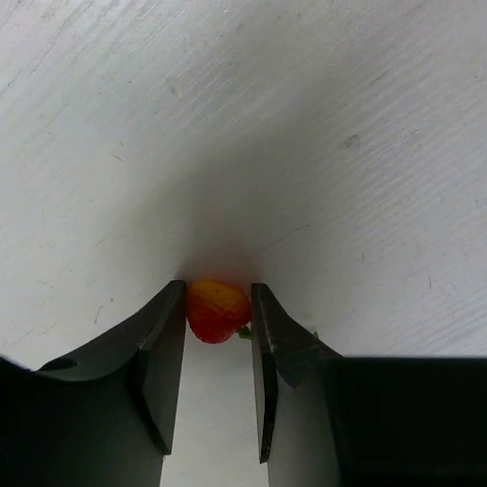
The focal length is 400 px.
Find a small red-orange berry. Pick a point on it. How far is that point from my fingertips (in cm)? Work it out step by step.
Where the fingertips would meet: pixel (218, 292), depth: about 14.9 cm
Small red-orange berry: pixel (215, 309), depth: about 14.0 cm
Ahead = object depth - fingertip depth = 14.0 - 14.9 = -0.9 cm
Right of the fingertips: about -0.1 cm
Down from the fingertips: about 0.5 cm
Straight-line distance = sqrt(ahead^2 + right^2 + down^2) = sqrt((-0.9)^2 + (-0.1)^2 + 0.5^2) = 1.0 cm
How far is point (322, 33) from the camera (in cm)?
10.4
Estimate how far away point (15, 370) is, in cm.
3.9
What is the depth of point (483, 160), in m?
0.123
